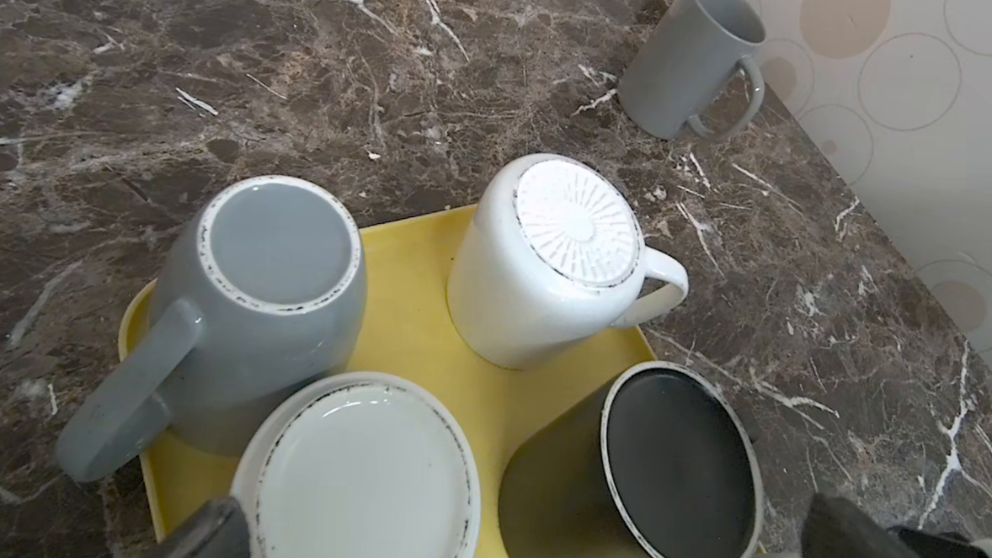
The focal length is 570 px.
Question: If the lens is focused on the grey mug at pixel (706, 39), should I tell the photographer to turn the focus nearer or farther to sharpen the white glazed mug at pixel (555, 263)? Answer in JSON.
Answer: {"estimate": "nearer"}

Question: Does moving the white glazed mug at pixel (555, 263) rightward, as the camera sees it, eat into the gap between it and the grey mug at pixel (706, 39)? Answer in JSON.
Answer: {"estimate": "yes"}

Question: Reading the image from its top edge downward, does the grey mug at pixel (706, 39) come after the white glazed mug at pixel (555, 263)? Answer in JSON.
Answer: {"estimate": "no"}

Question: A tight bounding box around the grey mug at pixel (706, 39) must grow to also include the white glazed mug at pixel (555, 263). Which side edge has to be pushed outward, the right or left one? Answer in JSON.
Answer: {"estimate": "left"}

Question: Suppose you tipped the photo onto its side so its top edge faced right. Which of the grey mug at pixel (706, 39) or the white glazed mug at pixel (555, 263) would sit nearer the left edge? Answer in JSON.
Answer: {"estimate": "the white glazed mug"}

